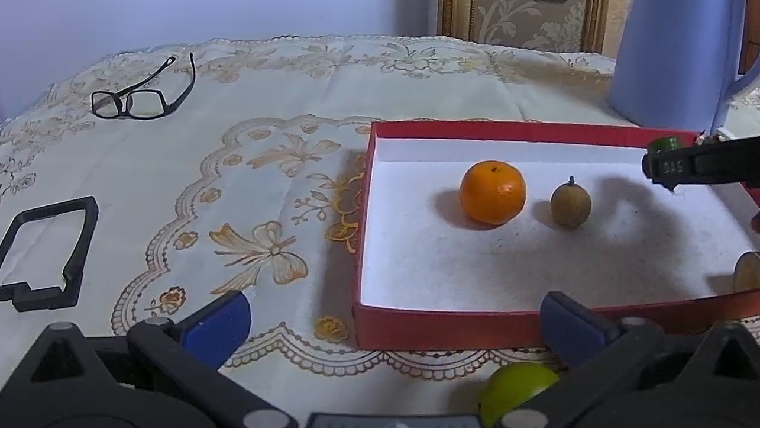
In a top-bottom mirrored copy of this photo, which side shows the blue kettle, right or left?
right
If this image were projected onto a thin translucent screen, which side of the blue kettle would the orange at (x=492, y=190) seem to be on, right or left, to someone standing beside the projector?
left
